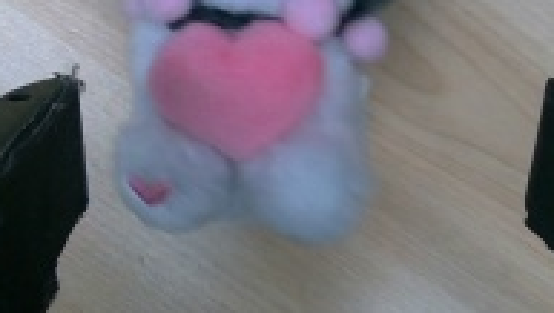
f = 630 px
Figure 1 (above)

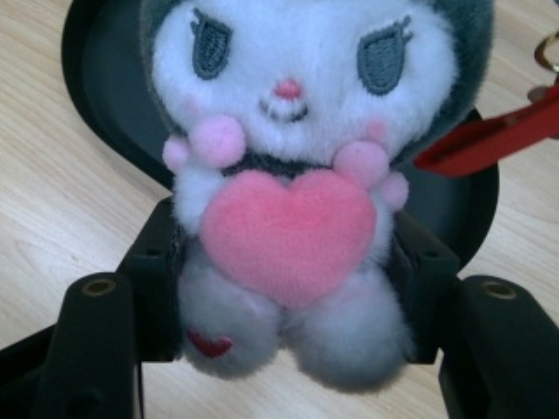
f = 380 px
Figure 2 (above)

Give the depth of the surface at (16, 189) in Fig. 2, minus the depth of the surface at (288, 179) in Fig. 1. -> 5.4 inches.
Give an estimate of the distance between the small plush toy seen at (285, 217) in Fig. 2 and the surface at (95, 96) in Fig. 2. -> Approx. 9.5 inches.
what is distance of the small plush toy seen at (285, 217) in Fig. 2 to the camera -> Approx. 2.7 inches.
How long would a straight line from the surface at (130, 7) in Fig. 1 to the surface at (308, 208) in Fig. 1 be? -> Approx. 1.9 inches.
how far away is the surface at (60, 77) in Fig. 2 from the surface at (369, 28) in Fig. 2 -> Approx. 10.4 inches.
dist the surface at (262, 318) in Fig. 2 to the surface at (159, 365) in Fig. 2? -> Approx. 8.4 inches.
